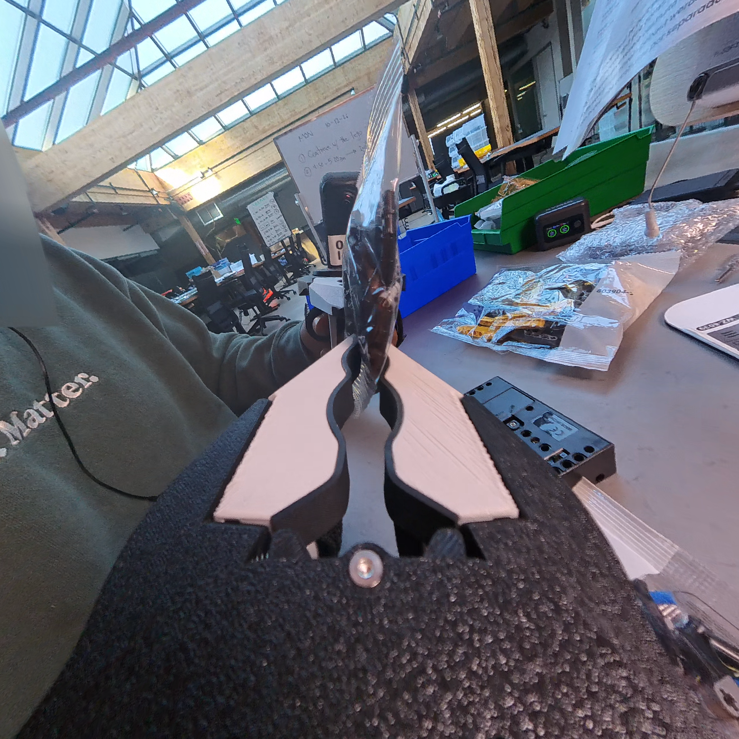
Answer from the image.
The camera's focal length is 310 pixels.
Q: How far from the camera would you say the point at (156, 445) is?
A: Roughly 0.266 m.
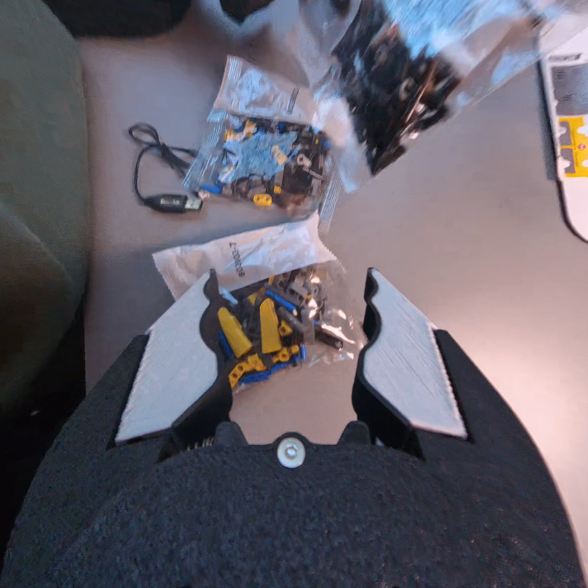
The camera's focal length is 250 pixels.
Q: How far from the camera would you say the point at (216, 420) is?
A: Roughly 0.071 m.
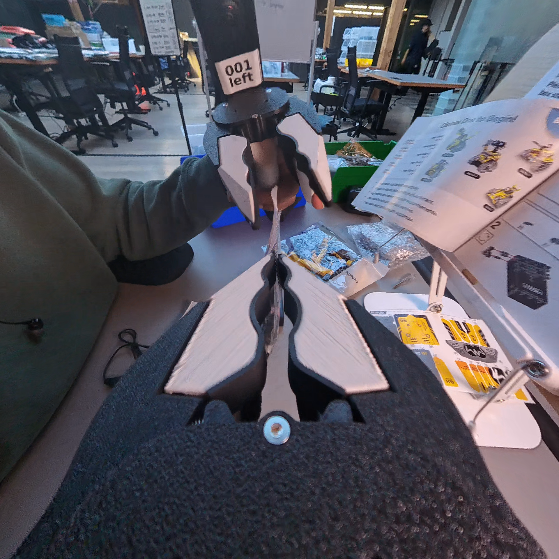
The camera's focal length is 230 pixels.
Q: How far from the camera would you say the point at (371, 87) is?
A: Roughly 2.995 m.
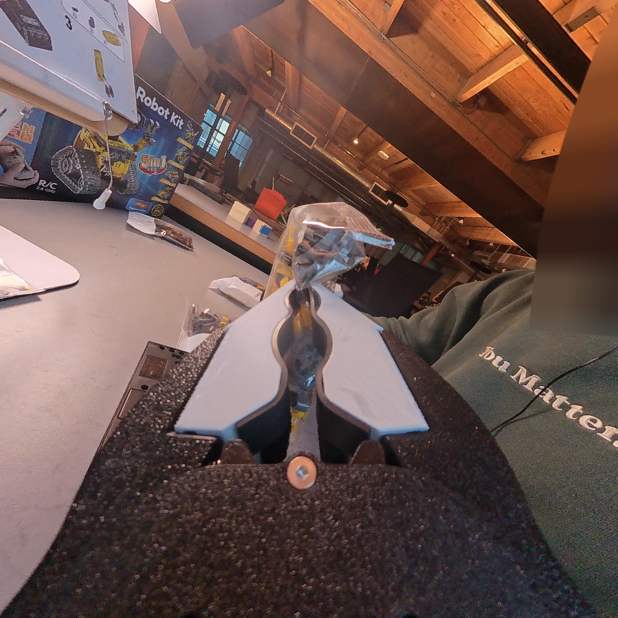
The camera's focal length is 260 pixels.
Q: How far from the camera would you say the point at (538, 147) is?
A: Roughly 3.348 m.
